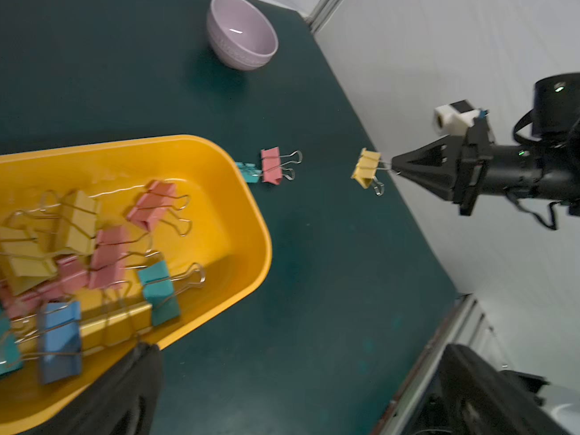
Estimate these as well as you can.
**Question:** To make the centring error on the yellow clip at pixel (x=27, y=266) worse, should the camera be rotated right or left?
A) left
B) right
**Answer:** B) right

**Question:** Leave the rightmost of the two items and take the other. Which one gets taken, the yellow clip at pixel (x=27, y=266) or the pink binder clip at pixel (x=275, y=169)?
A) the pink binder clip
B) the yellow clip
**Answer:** B) the yellow clip

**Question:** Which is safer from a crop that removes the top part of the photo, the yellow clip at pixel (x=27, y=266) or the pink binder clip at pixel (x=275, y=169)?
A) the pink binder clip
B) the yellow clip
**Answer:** B) the yellow clip

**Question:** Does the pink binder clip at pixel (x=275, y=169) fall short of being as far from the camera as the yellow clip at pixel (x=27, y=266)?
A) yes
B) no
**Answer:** B) no

